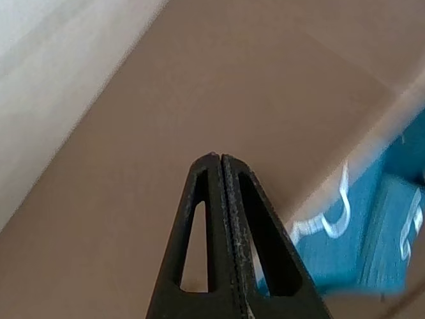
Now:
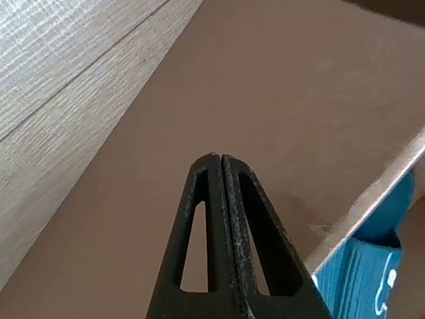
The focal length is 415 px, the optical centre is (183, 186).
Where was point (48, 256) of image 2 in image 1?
[63, 165]
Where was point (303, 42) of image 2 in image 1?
out of view
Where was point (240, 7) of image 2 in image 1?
out of view
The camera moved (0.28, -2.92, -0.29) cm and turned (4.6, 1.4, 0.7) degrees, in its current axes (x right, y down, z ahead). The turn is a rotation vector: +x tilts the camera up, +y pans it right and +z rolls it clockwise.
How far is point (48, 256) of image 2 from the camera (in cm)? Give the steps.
In image 1: (63, 165)
Lens distortion: small
Corrected for the turn = (63, 165) rotated by (-4.6, -1.4, -0.7) degrees = (52, 200)
Parallax in y = 200 − 256 = -56 px
Pixels from centre = 200 − 186 = 14 px
Depth = (focal length × move down − pixels from centre × move ahead) / parallax = (415 × (-2.92) − 14 × (-0.29)) / (-56) = (-1211.8 − (-4.06)) / (-56) = -1207.74 / (-56) = 21.6 cm
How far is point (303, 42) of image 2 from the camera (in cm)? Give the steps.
In image 1: out of view, so can't triangulate
Estimated depth ≈ 16.2 cm
